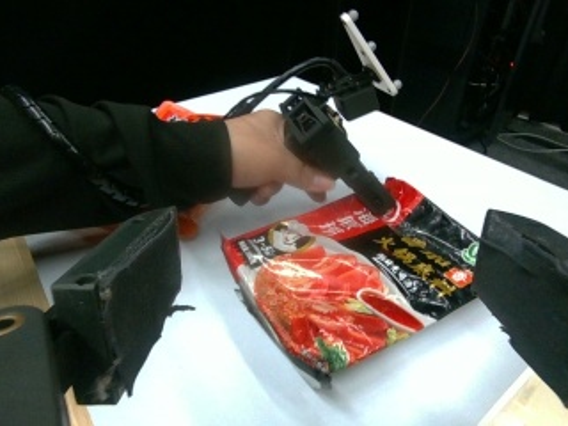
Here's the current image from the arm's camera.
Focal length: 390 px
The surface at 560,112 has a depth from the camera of 191.7 cm.
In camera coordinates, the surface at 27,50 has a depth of 93.8 cm.
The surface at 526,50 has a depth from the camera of 137.3 cm.
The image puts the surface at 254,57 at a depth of 143.4 cm.
